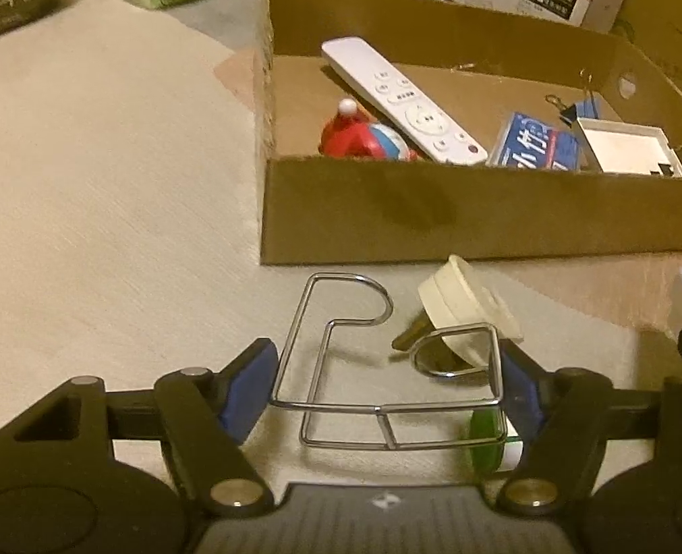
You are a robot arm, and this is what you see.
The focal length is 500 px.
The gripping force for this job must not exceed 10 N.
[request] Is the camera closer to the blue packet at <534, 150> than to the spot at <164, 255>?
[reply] No.
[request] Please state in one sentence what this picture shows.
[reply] The picture shows a gripper with a bent metal wire object between its fingers, in front of a shallow cardboard box containing several small items.
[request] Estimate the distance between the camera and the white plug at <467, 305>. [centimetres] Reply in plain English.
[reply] Approximately 18.5 cm.
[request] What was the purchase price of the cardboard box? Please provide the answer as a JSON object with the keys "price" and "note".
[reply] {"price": null, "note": "The purchase price cannot be determined from the photo."}
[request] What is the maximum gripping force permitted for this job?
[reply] 10 N.
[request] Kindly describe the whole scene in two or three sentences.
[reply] Two dark gripper fingers with blue pads are positioned on either side of a bent metal wire frame above a pale surface. Beyond it stands an open cardboard box with assorted small items inside. A cream-coloured object and a green and white item lie on the surface near the wire frame.
